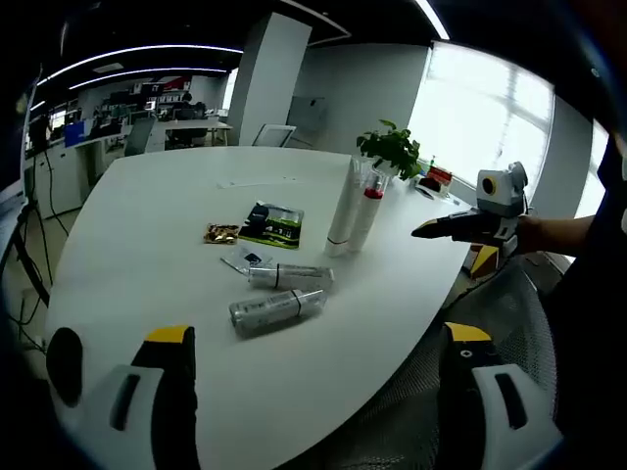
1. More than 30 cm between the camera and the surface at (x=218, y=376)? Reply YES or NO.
NO
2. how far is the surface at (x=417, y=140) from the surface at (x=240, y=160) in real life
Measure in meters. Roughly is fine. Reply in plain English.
Measured point to point, the surface at (x=240, y=160) and the surface at (x=417, y=140) are 2.33 m apart.
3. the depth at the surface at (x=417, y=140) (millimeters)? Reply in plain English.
Relative to the camera, the surface at (x=417, y=140) sits at a depth of 2241 mm.
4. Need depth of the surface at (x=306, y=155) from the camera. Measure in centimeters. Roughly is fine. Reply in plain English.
Looking through the camera, the surface at (x=306, y=155) is about 117 cm away.
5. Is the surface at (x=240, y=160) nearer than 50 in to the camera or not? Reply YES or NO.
YES
